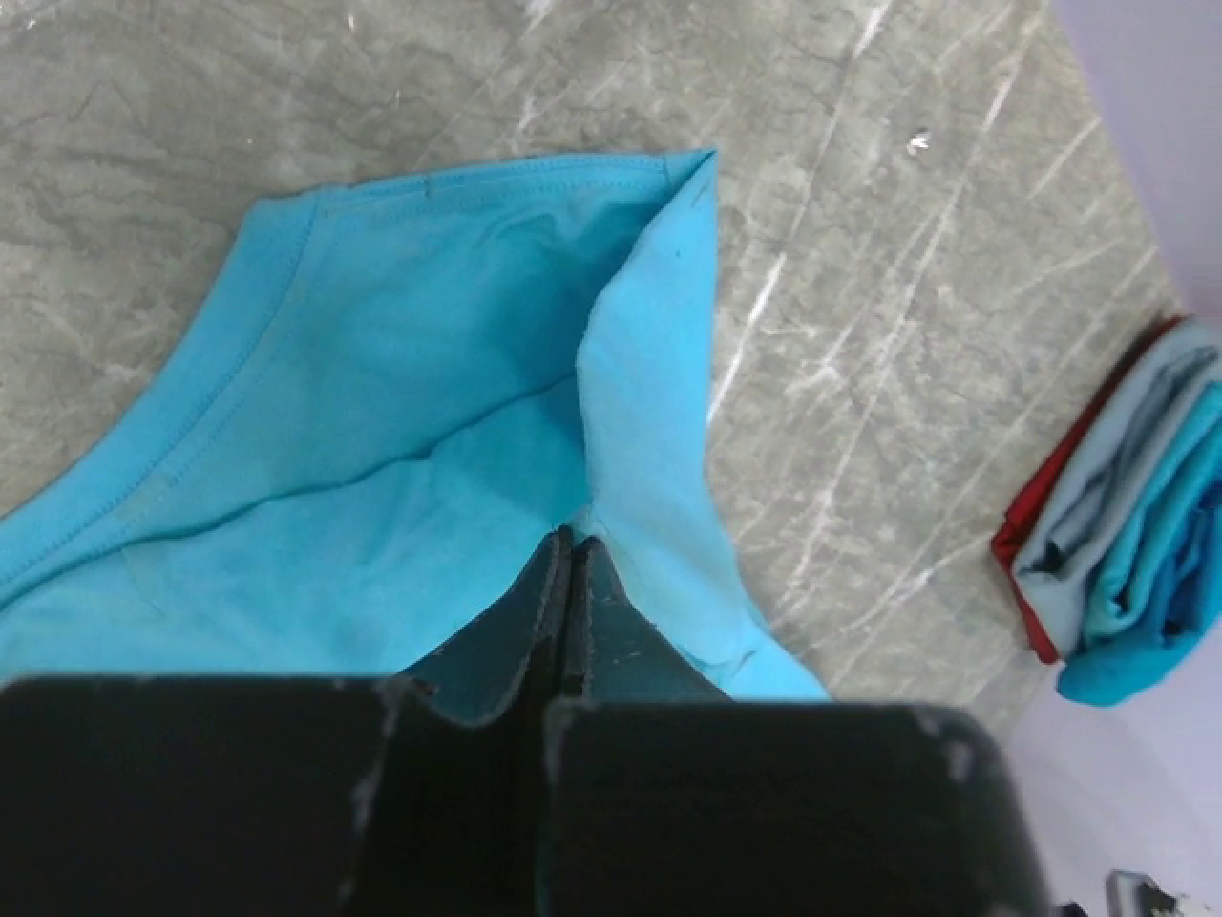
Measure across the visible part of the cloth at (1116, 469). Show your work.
Actual span ~ 23.7 cm
Opposite edges: (1039, 616), (1197, 319)
Span in the image = sqrt((1197 - 1039)**2 + (616 - 319)**2) = 336 px
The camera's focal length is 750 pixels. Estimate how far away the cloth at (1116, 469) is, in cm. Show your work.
Distance from the camera = focal length * actual span / span in the image = 750 * 23.7 / 336 = 52.9 cm
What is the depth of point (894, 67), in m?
0.304
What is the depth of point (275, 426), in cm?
22.1
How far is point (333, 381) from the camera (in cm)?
22.4
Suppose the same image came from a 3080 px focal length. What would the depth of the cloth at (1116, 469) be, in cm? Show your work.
Distance from the camera = focal length * actual span / span in the image = 3080 * 23.7 / 336 = 217.2 cm
